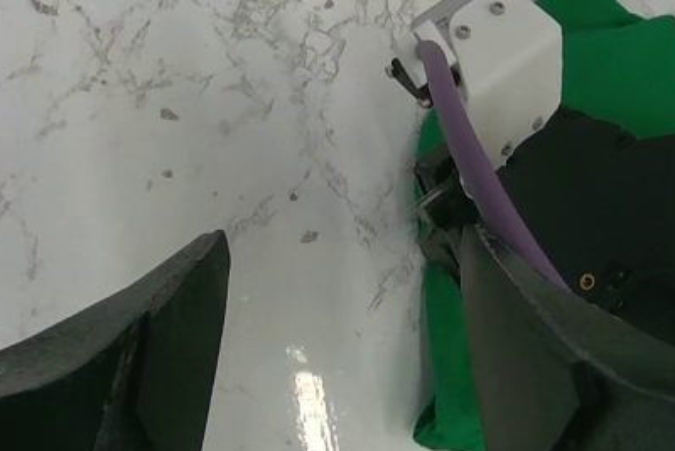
Is the green cloth seen at (x=630, y=70) less than 60 centimeters away from the gripper tips or not? True or false?
True.
